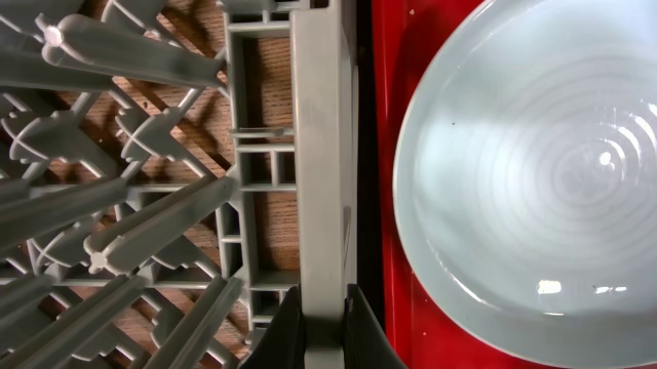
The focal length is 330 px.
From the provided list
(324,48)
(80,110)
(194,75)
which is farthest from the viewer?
(80,110)

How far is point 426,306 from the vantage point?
18.4 cm

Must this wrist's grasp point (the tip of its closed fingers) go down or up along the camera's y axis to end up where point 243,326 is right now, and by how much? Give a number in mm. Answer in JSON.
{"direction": "down", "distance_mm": 47}

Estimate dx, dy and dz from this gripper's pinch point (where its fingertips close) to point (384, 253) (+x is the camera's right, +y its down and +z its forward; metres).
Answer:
(0.029, 0.002, 0.079)

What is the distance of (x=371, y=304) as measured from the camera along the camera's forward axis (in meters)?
0.187

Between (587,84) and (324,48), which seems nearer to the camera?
(324,48)

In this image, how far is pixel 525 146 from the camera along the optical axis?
159mm

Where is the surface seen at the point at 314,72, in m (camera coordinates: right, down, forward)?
(-0.003, -0.023, 0.068)

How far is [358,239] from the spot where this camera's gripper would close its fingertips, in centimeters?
8.6

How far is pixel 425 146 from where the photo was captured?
162 mm

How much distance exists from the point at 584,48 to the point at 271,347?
7.00 inches

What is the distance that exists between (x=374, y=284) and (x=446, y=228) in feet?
0.164

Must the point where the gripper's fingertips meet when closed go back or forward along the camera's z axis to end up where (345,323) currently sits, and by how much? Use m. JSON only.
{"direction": "back", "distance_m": 0.019}

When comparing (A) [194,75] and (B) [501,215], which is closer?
(A) [194,75]

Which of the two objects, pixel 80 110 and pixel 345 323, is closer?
pixel 345 323

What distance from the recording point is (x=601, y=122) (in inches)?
6.09

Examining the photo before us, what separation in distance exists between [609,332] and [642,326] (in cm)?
1.5

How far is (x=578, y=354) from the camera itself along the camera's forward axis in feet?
0.539

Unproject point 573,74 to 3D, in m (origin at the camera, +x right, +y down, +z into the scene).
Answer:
(0.111, -0.051, 0.151)

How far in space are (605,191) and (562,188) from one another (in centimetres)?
2.1

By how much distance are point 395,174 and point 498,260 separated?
0.247ft

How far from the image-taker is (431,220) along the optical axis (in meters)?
0.171

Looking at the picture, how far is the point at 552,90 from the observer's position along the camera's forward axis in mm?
153

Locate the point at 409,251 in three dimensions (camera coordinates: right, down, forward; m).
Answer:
(0.039, 0.032, 0.163)

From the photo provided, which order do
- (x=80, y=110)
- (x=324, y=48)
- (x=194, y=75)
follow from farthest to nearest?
(x=80, y=110) > (x=194, y=75) > (x=324, y=48)

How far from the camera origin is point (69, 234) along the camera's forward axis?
16.9 cm
